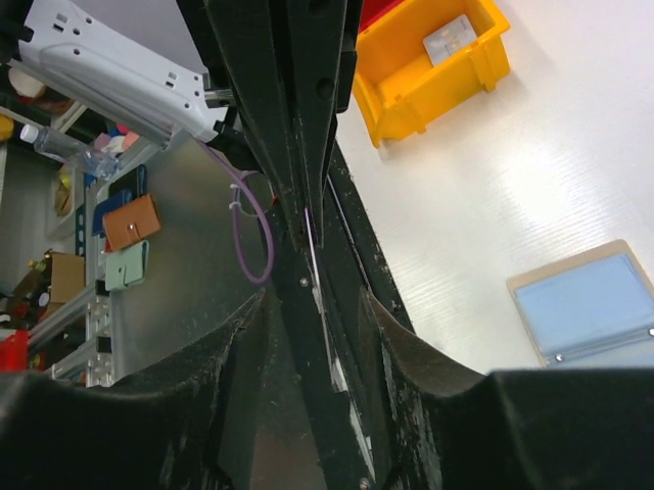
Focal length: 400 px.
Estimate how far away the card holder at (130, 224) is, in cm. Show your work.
Real span: about 10.6 cm
Edge pixels: (107, 235), (156, 211)
Span in the image = sqrt((156 - 107)^2 + (235 - 211)^2) = 55 px
Distance from the camera = focal length * real span / span in the image = 400 * 10.6 / 55 = 77.1 cm
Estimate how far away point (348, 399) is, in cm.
45.2
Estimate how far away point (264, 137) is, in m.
0.173
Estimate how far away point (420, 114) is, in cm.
46.8
